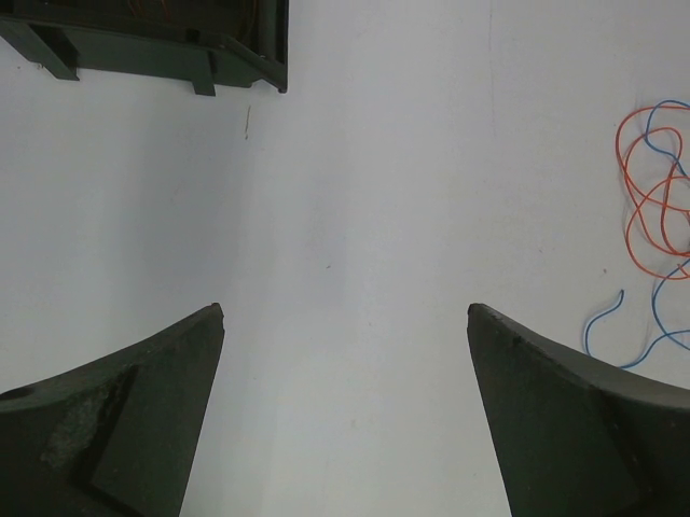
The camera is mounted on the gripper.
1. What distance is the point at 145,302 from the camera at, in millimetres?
298 millimeters
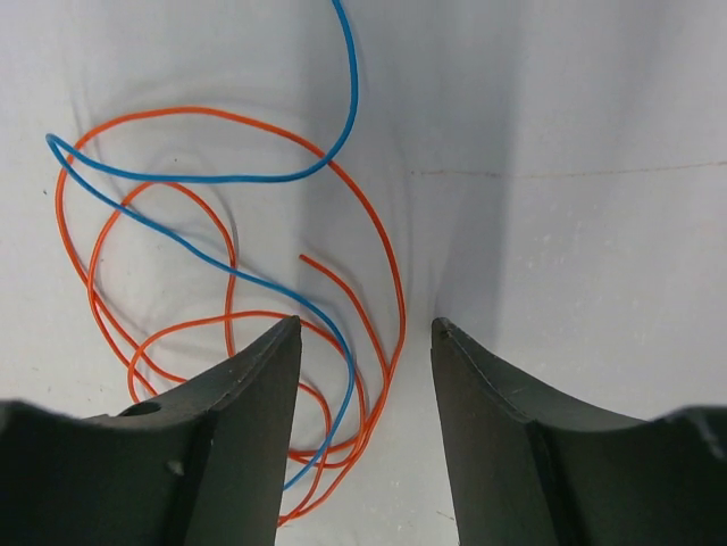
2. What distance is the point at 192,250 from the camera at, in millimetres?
157 millimeters
